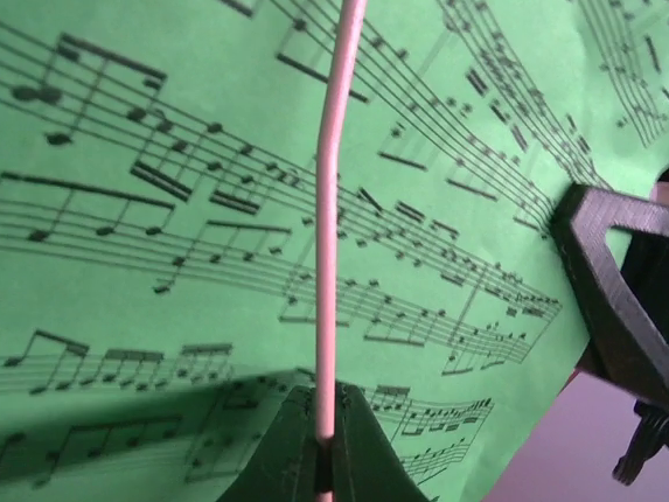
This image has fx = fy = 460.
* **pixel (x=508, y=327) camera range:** 13.3 centimetres
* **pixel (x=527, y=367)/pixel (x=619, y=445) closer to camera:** pixel (x=527, y=367)
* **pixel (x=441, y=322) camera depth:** 11.4 centimetres
